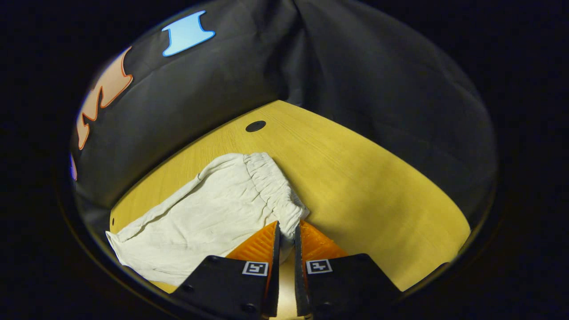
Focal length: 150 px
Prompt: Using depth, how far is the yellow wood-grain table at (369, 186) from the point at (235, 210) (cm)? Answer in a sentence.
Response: I get 17.9 cm.

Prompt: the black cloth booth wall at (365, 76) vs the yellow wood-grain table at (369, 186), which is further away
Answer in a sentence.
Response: It's the black cloth booth wall.

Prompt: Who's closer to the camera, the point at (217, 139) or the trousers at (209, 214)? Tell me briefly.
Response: Should be the trousers at (209, 214).

